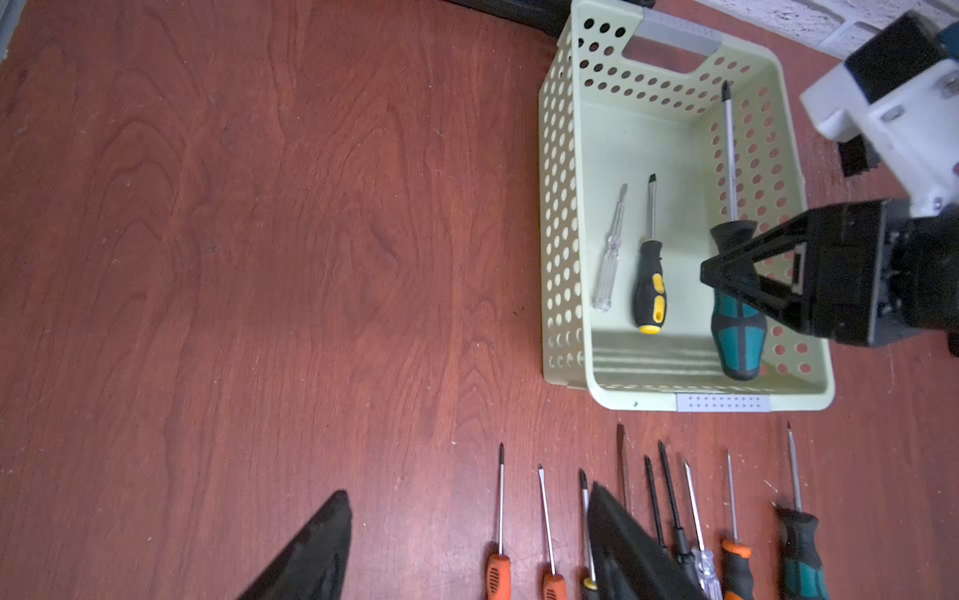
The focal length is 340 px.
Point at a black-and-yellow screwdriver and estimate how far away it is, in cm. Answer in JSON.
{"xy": [651, 288], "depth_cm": 30.4}
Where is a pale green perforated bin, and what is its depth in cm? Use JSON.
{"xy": [631, 119], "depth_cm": 36.2}
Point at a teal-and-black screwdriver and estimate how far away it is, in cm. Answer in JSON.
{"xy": [737, 326], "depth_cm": 23.9}
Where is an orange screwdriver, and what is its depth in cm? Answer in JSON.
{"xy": [497, 567], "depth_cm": 24.3}
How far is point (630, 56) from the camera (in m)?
0.322
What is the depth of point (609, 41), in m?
0.298
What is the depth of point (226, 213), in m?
0.259
